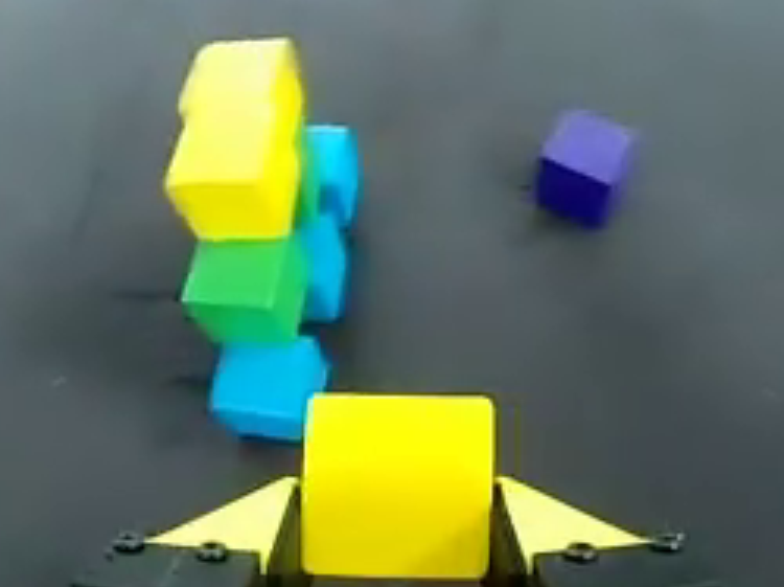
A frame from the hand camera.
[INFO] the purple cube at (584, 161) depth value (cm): 24.6
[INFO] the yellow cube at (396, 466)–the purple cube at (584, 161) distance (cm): 17.0
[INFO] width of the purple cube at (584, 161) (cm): 3.3
